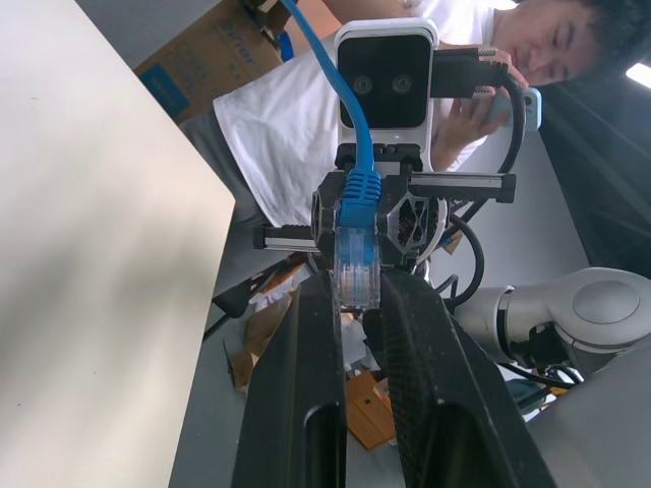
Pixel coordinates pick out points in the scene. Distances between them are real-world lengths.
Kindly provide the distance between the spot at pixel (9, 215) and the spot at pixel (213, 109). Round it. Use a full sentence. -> Taking depth into account, the spot at pixel (9, 215) and the spot at pixel (213, 109) are 25 in apart.
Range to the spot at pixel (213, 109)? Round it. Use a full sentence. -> Relative to the camera, the spot at pixel (213, 109) sits at a depth of 32 in.
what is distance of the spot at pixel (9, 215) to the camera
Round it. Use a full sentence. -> The distance from the camera to the spot at pixel (9, 215) is 9 in.
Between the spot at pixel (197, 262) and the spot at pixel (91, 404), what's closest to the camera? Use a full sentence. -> Between the spot at pixel (197, 262) and the spot at pixel (91, 404), the lens is nearest to the spot at pixel (91, 404).
